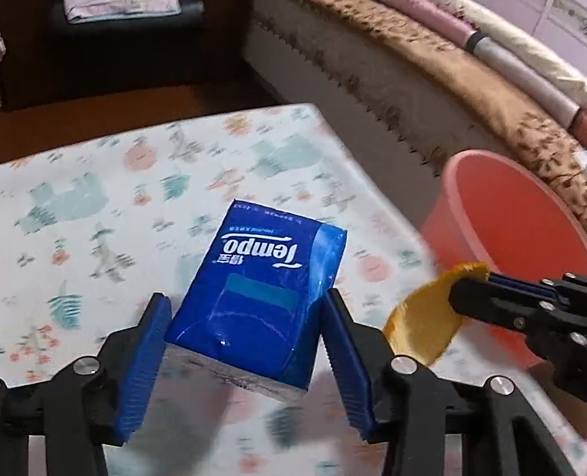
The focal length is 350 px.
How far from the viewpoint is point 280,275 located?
0.126 m

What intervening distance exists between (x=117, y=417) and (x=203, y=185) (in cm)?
19.4

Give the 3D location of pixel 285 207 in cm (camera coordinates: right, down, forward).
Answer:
(-0.6, -2.2, 24.7)

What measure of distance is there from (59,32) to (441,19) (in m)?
1.104

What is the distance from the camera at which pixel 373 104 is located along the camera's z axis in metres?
0.796

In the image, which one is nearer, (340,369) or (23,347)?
(340,369)

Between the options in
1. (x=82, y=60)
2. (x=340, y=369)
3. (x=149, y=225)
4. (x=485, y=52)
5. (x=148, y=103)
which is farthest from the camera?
(x=148, y=103)

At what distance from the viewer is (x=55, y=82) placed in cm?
87.2

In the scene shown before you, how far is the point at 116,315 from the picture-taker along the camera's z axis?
16.5 centimetres

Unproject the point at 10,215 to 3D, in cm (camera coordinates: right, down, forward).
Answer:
(-18.0, -1.1, 17.1)

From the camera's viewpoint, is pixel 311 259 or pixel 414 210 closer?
pixel 311 259

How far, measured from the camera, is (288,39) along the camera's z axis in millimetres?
978

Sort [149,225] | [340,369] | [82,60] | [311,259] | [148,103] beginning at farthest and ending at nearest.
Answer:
1. [148,103]
2. [82,60]
3. [149,225]
4. [311,259]
5. [340,369]

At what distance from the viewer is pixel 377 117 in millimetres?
798

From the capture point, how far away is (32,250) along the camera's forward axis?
0.166 metres

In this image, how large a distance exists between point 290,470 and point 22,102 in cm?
129.3

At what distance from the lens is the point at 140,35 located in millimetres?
898

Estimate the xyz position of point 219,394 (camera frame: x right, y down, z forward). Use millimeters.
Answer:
(-34, 78, 157)

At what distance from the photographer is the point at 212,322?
0.368 feet

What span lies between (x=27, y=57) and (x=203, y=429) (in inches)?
46.39

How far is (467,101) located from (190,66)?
0.953 m

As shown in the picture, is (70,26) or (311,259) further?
(70,26)
